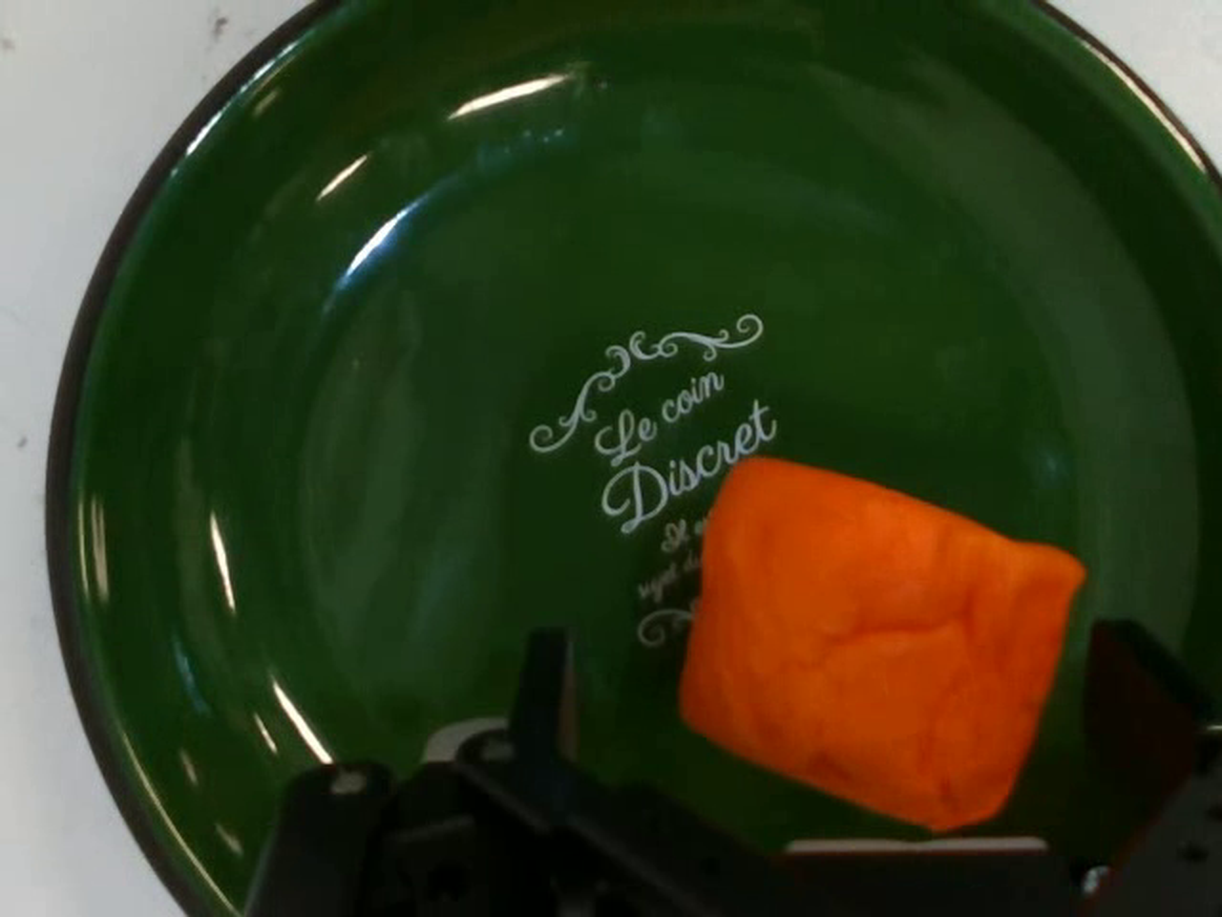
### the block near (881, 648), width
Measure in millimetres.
56 mm

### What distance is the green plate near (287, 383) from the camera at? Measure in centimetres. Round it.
23 cm

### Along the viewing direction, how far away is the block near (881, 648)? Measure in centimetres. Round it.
17 cm

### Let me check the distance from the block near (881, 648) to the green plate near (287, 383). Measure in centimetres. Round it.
13 cm

